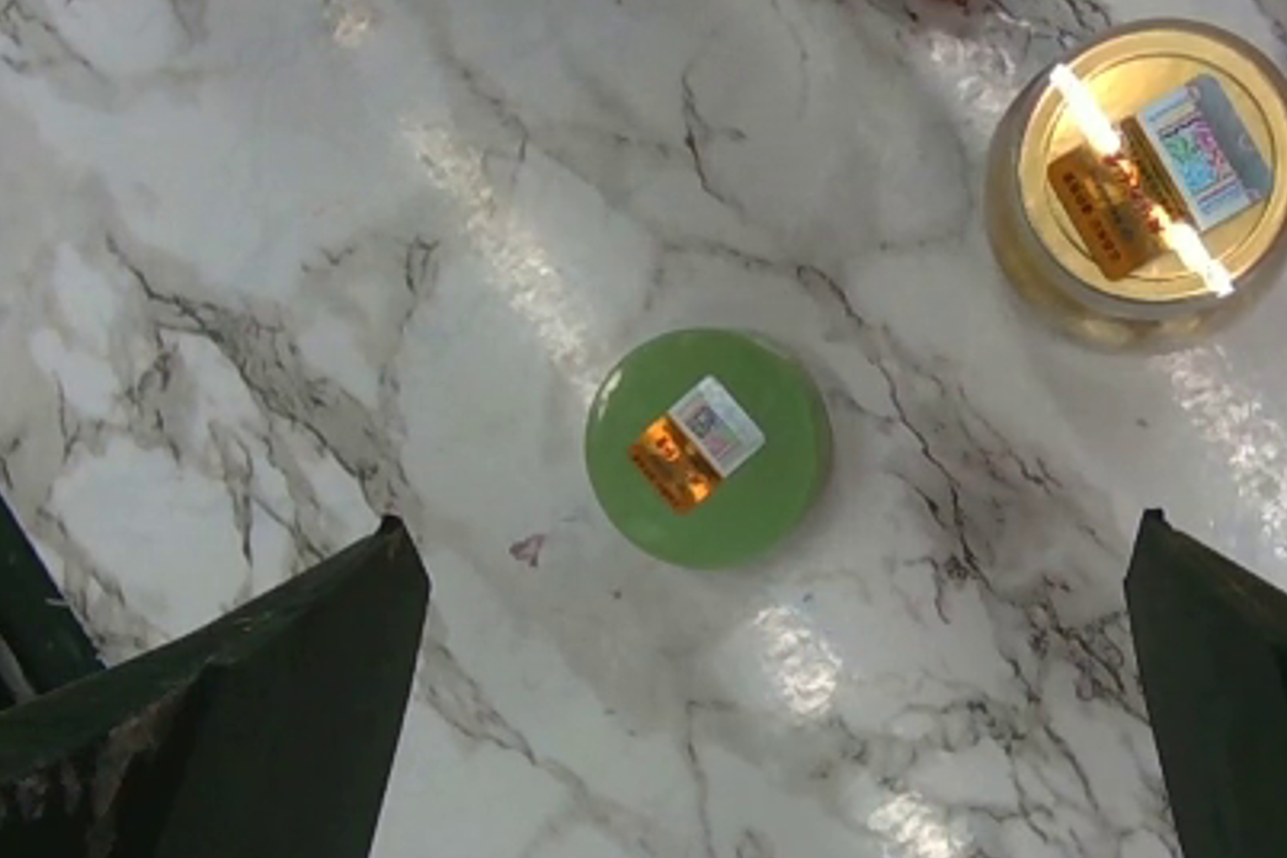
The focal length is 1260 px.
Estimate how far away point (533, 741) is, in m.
0.285
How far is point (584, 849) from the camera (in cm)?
28.4
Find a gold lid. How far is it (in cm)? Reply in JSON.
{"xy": [1144, 59], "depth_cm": 16.7}
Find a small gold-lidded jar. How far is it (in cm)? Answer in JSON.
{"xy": [1144, 209], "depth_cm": 16.6}
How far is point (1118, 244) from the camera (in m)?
0.167
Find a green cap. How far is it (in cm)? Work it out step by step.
Pixel: (725, 417)
Endpoints: (587, 449), (830, 449)
Apparent span = 830 - 587 = 243 px
Physical span ≈ 5.1 cm
Depth = focal length × physical span / apparent span = 1260 × 5.1 / 243 = 26.4 cm
